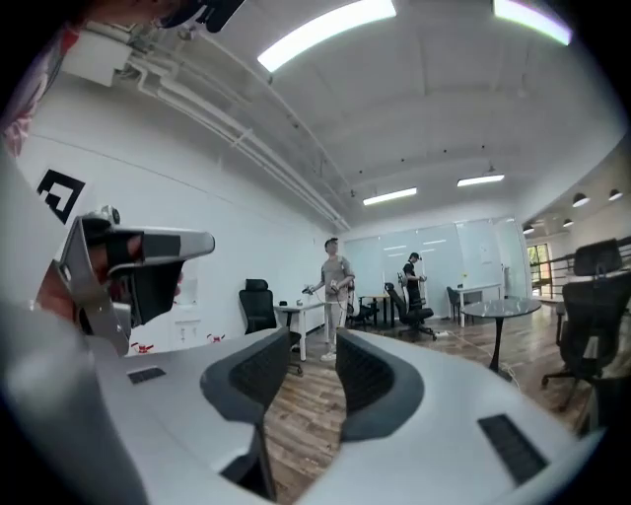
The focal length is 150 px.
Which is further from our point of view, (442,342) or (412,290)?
(412,290)

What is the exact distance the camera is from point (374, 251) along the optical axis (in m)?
4.007

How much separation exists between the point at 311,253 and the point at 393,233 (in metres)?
2.374

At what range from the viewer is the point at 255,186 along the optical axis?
83.23 inches

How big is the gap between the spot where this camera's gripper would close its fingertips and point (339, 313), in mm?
1956

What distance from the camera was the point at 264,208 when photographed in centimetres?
224.7

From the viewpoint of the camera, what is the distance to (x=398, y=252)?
3661 mm

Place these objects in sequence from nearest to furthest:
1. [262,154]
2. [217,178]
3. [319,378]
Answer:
[319,378] < [217,178] < [262,154]

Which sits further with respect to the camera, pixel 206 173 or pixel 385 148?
pixel 385 148

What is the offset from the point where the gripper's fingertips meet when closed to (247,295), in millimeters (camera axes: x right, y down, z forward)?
(-825, 423, 1590)

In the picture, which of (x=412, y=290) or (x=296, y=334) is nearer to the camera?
(x=296, y=334)

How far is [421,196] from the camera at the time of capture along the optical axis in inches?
136.52

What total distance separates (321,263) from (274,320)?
2053mm

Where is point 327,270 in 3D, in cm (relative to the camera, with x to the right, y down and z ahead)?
(16.6, 20.0, 207.0)

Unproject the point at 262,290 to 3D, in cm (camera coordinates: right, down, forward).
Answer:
(-71.4, 45.6, 190.7)

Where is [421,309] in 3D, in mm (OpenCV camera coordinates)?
(1792, 895, 2143)

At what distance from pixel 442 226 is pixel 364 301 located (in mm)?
2851

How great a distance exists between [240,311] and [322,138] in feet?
10.221

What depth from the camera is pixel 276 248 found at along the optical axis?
7.826ft

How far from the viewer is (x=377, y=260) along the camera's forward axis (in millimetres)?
3927

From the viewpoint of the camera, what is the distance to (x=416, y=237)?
3463 mm

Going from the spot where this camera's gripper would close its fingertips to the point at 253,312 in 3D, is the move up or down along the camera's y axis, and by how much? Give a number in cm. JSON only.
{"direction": "down", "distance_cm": 61.8}

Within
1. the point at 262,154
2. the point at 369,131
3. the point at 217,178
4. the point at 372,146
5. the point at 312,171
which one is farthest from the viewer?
the point at 312,171

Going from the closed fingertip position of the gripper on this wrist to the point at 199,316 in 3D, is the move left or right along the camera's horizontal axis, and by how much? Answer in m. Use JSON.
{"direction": "left", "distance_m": 1.003}

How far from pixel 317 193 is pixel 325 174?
1113mm

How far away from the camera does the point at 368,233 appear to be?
4.158m

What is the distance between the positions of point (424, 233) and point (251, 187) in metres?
4.058
